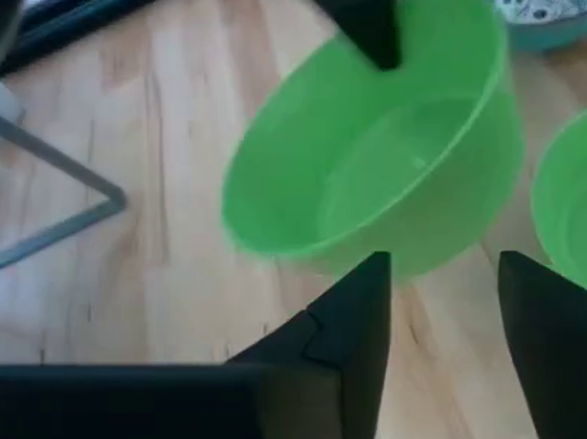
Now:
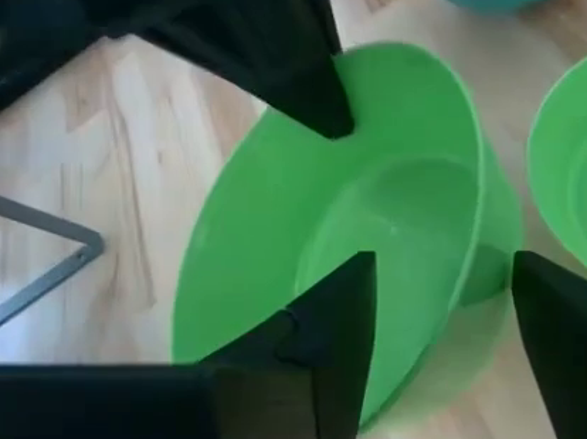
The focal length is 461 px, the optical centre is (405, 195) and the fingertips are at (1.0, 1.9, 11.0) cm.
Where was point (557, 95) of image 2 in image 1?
[568, 133]
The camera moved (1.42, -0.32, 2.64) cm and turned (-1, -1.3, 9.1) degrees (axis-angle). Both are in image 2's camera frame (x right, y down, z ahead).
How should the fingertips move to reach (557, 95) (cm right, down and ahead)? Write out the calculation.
Same point in image 1: (568, 133)
Lens distortion: small, but the point shifts too little to triangulate reliably
Depth by eye ≈ 20.2 cm
Right of the camera = (x − centre x) × depth ÷ focal length = (557 − 405) × 20.2 ÷ 461 = 6.7 cm
Down from the camera = (y − centre y) × depth ÷ focal length = (95 − 195) × 20.2 ÷ 461 = -4.4 cm
Offset = (right, down, depth) − fingertips = (6.7, -4.4, 20.2) − (1.0, 1.9, 11.0) = (5.7, -6.3, 9.2) cm
Between the fingers? no
